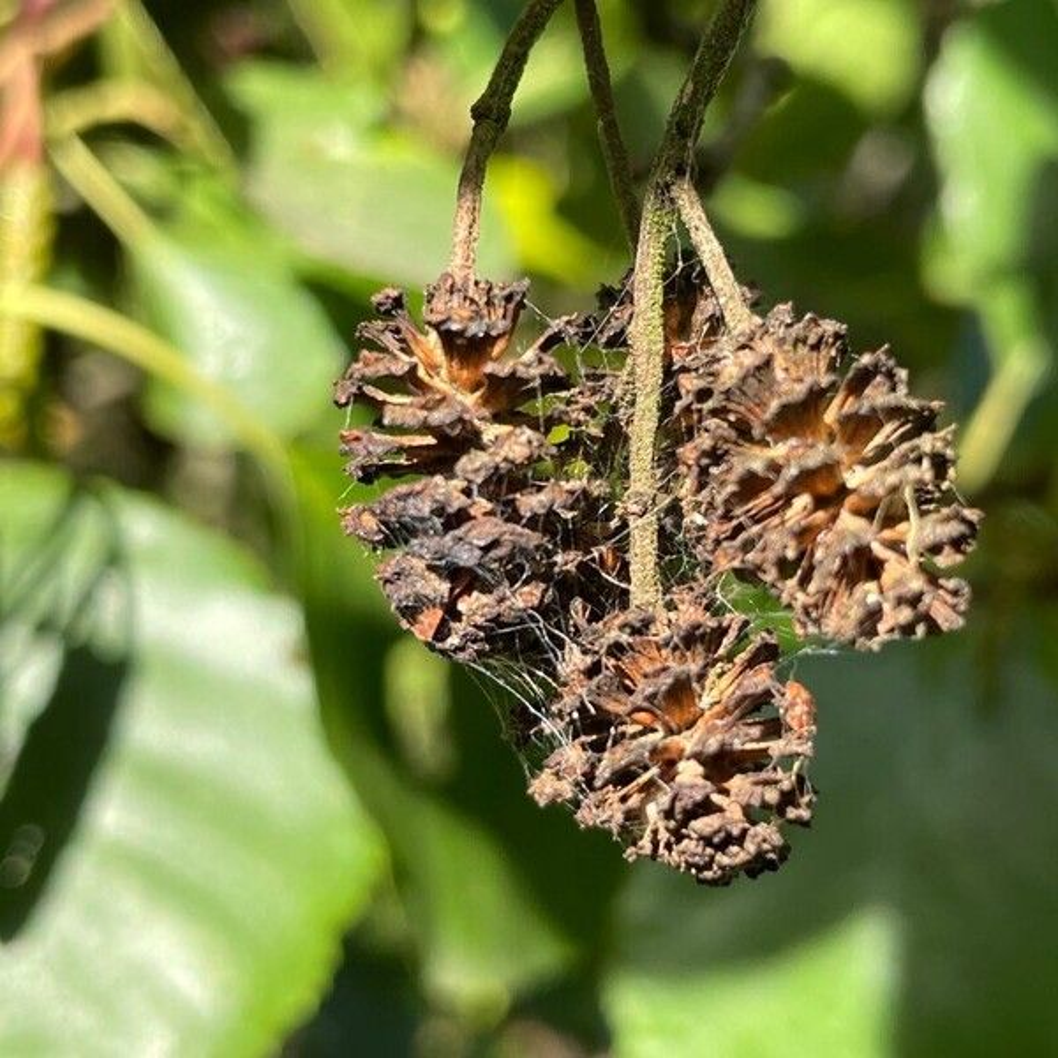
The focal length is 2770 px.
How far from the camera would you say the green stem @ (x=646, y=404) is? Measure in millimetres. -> roughly 118 millimetres
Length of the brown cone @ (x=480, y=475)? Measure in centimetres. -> roughly 1.7 centimetres
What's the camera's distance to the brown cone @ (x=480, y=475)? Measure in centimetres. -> roughly 11.9 centimetres
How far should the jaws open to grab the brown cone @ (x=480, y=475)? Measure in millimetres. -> roughly 12 millimetres
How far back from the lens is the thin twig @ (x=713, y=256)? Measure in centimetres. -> roughly 11.9 centimetres
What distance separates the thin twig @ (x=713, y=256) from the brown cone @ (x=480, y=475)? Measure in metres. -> roughly 0.014 metres
